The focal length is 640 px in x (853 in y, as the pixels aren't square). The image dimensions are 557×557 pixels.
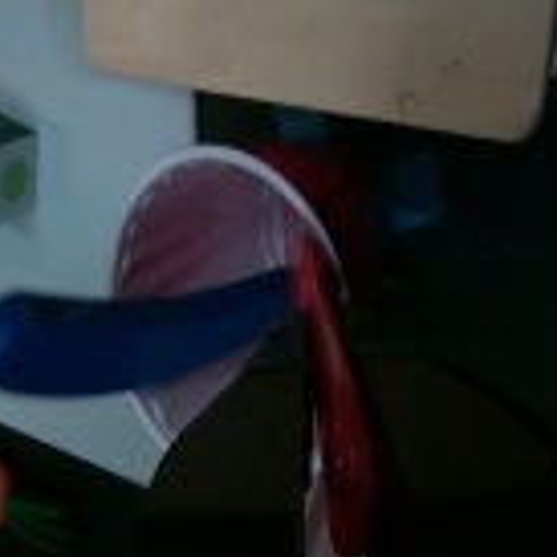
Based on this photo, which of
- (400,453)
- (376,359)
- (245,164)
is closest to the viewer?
(400,453)

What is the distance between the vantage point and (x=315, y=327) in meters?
0.128

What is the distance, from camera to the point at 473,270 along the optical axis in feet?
1.005

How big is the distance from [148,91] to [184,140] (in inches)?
1.18

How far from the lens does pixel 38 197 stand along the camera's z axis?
41.8 cm

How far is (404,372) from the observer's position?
104 millimetres

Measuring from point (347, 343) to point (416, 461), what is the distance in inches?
1.34

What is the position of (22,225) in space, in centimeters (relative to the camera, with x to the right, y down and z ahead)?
(-17.3, -2.7, 43.1)

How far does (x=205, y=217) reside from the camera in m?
0.298

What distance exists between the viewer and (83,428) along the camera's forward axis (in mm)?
458

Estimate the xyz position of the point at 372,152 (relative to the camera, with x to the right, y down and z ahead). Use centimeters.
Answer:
(4.6, -4.7, 31.3)

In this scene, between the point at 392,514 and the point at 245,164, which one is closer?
the point at 392,514

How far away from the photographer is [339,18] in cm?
19.1

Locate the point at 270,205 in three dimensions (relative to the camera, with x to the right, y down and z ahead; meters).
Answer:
(-0.004, -0.027, 0.318)

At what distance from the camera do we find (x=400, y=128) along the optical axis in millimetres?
304

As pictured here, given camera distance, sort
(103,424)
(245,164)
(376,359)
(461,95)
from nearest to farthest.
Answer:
(376,359), (461,95), (245,164), (103,424)

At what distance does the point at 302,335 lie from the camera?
0.395ft

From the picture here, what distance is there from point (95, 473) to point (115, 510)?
0.025 m

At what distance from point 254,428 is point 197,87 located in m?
0.143

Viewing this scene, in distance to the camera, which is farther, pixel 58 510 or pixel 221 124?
pixel 58 510

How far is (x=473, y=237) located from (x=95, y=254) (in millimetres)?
236

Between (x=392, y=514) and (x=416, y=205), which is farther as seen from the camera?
(x=416, y=205)

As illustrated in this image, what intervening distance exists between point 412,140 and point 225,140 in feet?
0.341
